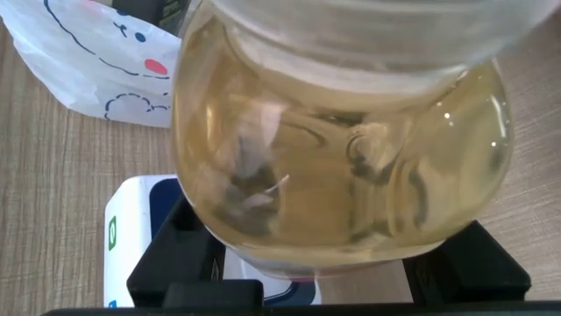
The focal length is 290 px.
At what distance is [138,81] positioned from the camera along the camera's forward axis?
214 millimetres

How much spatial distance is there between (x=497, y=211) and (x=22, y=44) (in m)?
0.446

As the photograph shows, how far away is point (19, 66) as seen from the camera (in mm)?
176

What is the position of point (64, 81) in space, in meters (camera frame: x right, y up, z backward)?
(-0.143, 0.050, -0.188)

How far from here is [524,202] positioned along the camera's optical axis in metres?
0.297

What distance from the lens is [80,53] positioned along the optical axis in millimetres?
185

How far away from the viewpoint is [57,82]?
18.5cm

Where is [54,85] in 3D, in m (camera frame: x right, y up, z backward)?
(-0.146, 0.046, -0.184)

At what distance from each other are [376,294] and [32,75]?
307mm

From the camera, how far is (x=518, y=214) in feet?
0.986

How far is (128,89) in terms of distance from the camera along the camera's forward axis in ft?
0.709

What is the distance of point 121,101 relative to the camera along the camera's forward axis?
0.688 ft

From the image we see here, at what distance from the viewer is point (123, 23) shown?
17.1 cm

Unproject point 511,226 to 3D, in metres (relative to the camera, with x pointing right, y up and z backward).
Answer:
(0.248, -0.075, -0.304)
